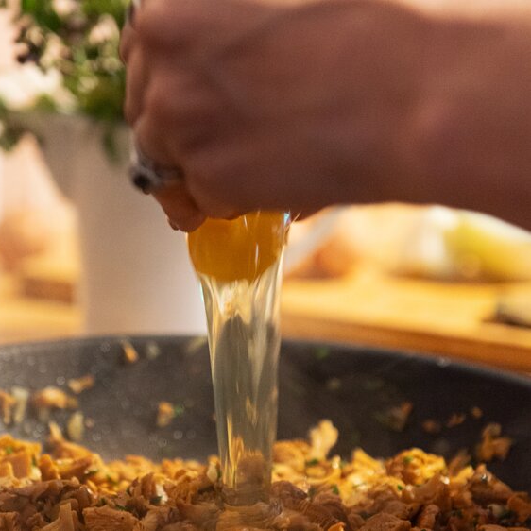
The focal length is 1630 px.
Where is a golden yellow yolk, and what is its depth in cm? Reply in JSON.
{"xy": [237, 246], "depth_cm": 61.6}
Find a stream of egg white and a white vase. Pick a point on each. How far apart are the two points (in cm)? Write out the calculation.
Stream of egg white: at (245, 377), depth ≈ 66.9 cm
White vase: at (119, 235), depth ≈ 97.8 cm
Gap across the image ≈ 8.9 cm
Depth gap = 97.8 − 66.9 = 30.9 cm
Total distance = √(gap across the image² + depth gap²) = √(8.9² + 30.9²) = 32.2 cm
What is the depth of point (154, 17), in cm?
50.9
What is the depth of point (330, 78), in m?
0.495
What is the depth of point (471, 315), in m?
1.130
